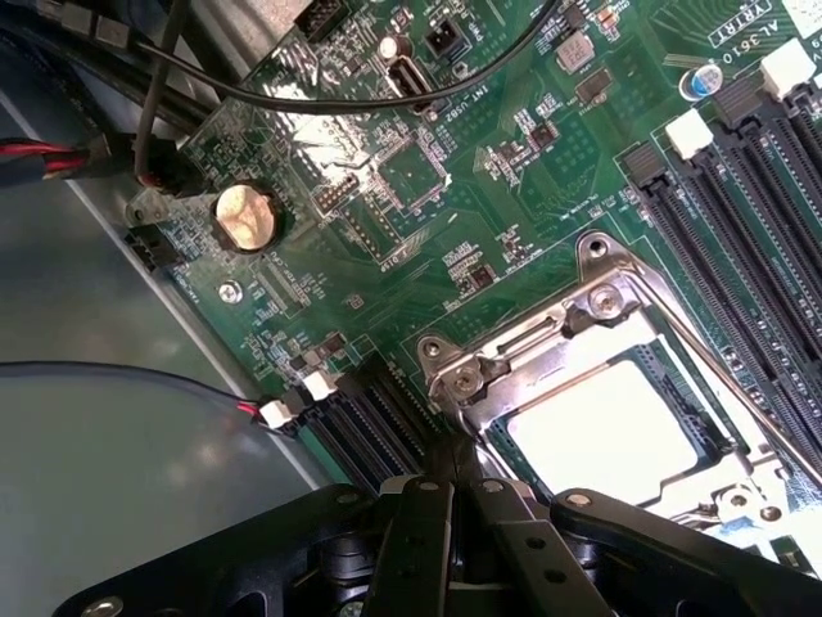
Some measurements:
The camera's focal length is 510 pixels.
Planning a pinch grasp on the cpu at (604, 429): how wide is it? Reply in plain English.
The estimated width of the cpu at (604, 429) is 0.043 meters.
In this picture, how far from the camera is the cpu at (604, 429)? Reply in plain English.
The cpu at (604, 429) appears at a camera distance of 0.145 meters.
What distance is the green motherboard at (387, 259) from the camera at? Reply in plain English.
The distance from the camera to the green motherboard at (387, 259) is 0.153 meters.
